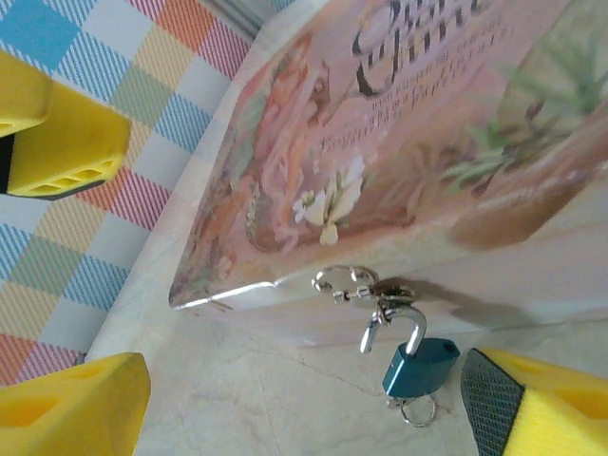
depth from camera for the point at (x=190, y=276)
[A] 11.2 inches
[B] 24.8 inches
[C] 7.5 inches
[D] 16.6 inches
C
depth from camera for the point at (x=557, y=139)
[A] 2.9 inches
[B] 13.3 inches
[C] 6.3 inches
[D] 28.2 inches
A
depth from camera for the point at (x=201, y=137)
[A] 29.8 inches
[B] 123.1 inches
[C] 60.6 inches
A
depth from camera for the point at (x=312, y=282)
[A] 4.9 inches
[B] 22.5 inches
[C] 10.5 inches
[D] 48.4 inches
A
